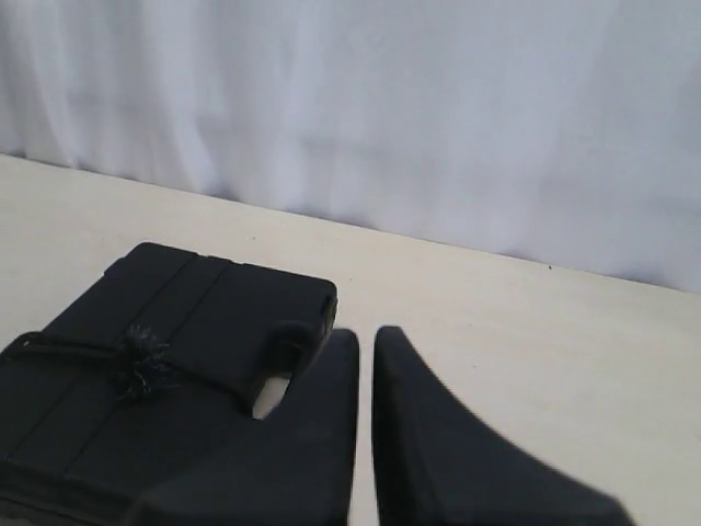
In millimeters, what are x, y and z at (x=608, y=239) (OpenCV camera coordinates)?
(336, -3, 707)

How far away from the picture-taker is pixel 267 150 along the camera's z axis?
73.3 cm

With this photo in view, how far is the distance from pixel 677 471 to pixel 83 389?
48.1cm

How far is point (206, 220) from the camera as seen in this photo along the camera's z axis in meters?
0.720

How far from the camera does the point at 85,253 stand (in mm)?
623

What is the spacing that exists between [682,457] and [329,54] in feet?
1.803

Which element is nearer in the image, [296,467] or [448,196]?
[296,467]

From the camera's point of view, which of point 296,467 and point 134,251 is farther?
point 134,251

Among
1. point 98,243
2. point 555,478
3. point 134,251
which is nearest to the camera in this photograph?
point 555,478

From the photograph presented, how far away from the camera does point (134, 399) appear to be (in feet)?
1.228

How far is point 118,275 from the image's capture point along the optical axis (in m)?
0.496

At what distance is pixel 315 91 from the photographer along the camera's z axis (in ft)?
2.223

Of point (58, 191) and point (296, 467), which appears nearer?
point (296, 467)

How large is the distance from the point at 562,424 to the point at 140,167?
2.082 feet

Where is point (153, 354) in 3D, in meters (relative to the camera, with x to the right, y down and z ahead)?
(-0.135, 0.078, 0.374)

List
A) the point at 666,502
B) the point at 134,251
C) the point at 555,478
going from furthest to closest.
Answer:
1. the point at 134,251
2. the point at 666,502
3. the point at 555,478

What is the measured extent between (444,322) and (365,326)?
0.091 metres

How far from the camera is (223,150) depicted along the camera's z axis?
74.6 cm

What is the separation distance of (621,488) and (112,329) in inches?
16.94

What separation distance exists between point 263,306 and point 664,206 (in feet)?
1.671

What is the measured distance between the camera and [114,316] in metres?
0.447

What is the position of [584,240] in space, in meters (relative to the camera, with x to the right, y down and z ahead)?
(0.308, -0.002, 0.713)

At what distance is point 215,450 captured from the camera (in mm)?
351
